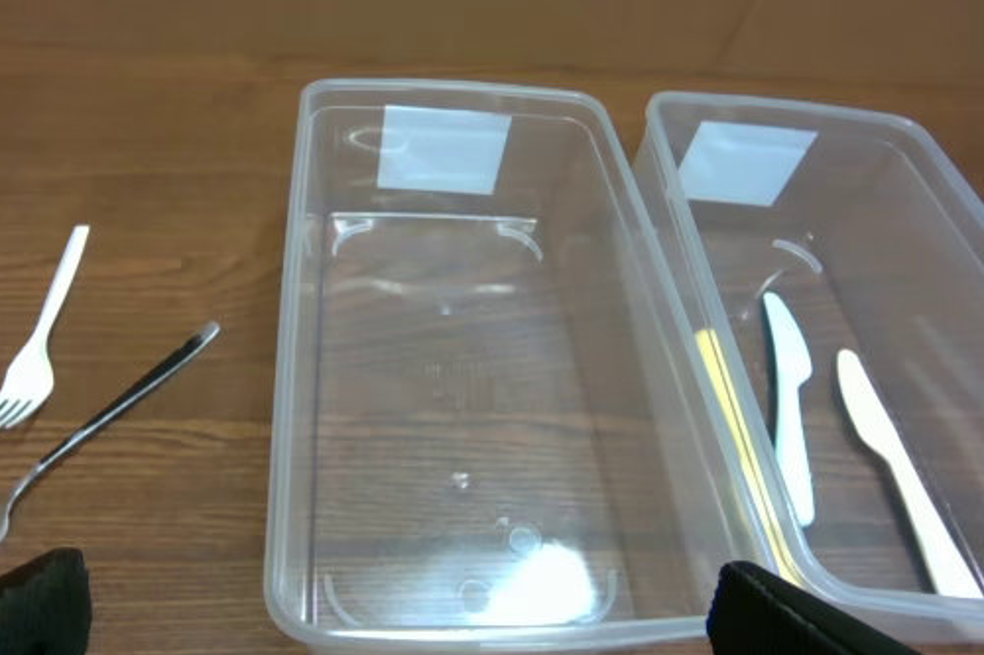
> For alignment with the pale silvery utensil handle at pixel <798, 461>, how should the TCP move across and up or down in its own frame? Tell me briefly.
Shift 22.4 cm right and 14.0 cm down.
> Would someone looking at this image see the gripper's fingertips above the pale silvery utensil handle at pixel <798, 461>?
No.
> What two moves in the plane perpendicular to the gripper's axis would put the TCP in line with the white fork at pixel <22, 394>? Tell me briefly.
Move the gripper 20.9 cm left and 10.1 cm down.
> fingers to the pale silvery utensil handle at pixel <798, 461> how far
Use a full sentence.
The pale silvery utensil handle at pixel <798, 461> sits 34.9 cm from the gripper's fingertips.
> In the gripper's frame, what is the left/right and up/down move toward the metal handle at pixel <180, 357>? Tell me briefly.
Move 13.0 cm left and 9.3 cm down.
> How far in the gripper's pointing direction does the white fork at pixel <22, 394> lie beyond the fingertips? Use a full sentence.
Moving straight along its axis, the tool tip reaches the level of the white fork at pixel <22, 394> after 23.3 cm.
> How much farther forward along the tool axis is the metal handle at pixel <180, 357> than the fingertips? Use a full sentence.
The remaining forward travel before the fingers are even with the metal handle at pixel <180, 357> is 26.4 cm.
